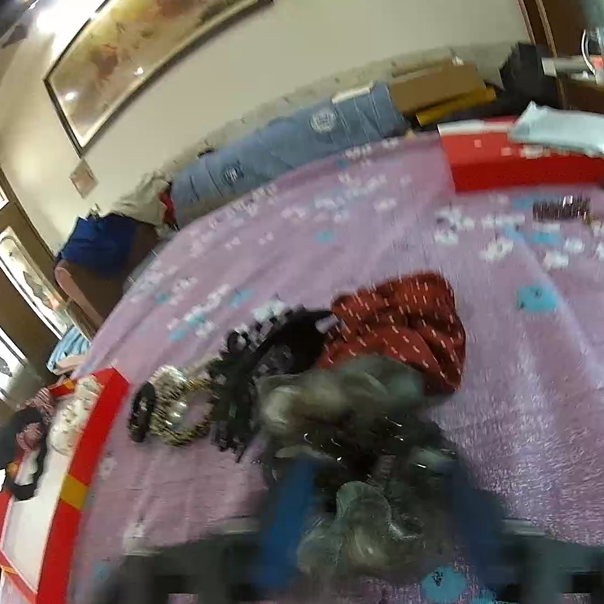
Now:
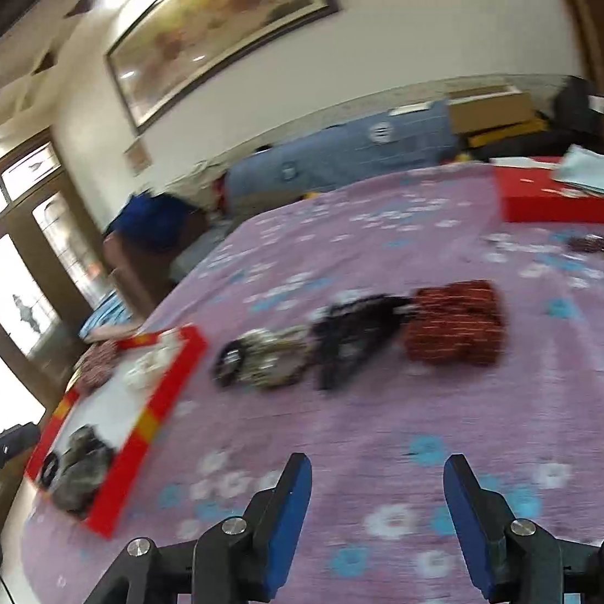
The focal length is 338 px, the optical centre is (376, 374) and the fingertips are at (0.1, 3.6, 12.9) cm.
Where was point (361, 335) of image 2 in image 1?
[271, 369]
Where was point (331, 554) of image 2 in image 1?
out of view
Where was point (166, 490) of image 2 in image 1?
[97, 568]
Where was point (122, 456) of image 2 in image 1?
[53, 529]
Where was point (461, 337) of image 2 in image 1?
[401, 359]
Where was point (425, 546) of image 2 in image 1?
out of view
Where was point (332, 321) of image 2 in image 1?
[231, 355]
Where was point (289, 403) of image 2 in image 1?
[201, 463]
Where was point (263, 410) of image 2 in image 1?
[175, 472]
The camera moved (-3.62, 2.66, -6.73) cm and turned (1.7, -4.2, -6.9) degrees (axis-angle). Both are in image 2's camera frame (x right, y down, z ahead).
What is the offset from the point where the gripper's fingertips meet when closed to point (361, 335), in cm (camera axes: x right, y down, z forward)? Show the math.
Same point in image 1: (271, 369)
Lens distortion: small
With the camera's turn undone = (271, 369) rotated by (-1.7, 4.2, 6.9) degrees = (298, 368)
Parallax in x = 298 - 361 = -63 px
Pixels from centre = 298 - 376 = -78 px
Depth = (focal length * move right - pixels from centre * move ahead) / parallax = (338 * (-3.62) - (-78) * (-6.73)) / (-63) = (-1223.56 - 524.94) / (-63) = -1748.5 / (-63) = 27.8 cm
Right of the camera = (x - centre x) * depth / focal length = (361 - 376) * 27.8 / 338 = -1.2 cm
Down from the camera = (y - centre y) * depth / focal length = (335 - 374) * 27.8 / 338 = -3.2 cm
From the fingertips = (right, down, depth) - fingertips = (-1.2, -3.2, 27.8) - (0.1, 3.6, 12.9) = (-1.3, -6.8, 14.9) cm
If I closed now, would that point be between the fingertips? no
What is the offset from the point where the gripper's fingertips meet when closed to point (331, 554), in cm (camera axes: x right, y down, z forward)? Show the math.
Same point in image 1: out of view, so can't triangulate
Depth by eye ≈ 17.4 cm
Right of the camera ≈ -2.6 cm
Down from the camera ≈ 10.4 cm
From the fingertips = (right, down, depth) - fingertips = (-2.6, 10.4, 17.4) - (0.1, 3.6, 12.9) = (-2.7, 6.8, 4.5) cm
If I closed now, would that point be between the fingertips? no
